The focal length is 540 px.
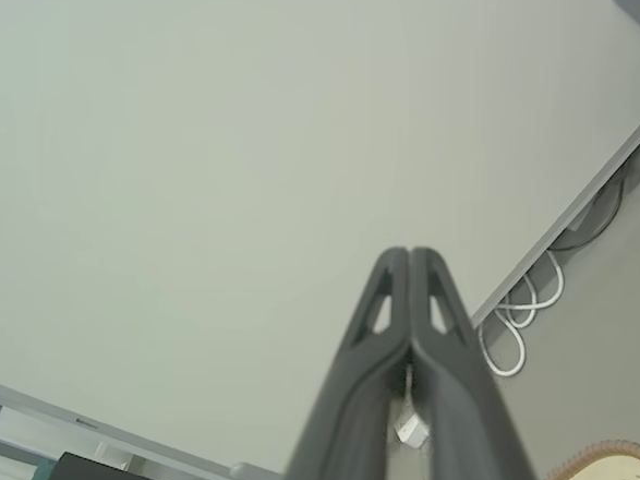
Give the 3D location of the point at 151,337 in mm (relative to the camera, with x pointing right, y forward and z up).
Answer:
(-242, 830, -142)

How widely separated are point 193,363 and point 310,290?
22.0cm

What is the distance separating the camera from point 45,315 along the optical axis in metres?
0.814

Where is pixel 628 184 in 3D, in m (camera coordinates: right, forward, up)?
(0.460, 0.737, 0.083)

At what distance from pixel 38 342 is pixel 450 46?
70.4cm

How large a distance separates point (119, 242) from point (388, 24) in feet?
1.463

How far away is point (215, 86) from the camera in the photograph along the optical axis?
0.653 metres

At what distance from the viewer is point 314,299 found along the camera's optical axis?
794 millimetres

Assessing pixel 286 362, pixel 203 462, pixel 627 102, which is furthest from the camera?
pixel 203 462

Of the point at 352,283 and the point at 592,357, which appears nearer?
the point at 592,357

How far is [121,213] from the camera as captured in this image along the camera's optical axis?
2.408 ft

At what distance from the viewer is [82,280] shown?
0.785m

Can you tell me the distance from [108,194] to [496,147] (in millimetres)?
499

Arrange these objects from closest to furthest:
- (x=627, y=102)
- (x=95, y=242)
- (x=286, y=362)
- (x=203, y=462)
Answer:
(x=627, y=102) → (x=95, y=242) → (x=286, y=362) → (x=203, y=462)

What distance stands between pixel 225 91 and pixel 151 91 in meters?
0.083

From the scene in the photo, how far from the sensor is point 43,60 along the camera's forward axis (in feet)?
2.121

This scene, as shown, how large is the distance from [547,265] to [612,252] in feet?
0.425

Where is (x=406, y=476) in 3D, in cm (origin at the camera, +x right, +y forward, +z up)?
(14.5, 89.9, -40.3)

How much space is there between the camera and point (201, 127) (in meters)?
0.676

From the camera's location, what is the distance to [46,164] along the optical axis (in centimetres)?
70.5

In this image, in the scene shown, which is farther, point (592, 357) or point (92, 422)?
point (92, 422)

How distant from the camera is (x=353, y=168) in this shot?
69.6 centimetres

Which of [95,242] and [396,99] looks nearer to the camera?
[396,99]
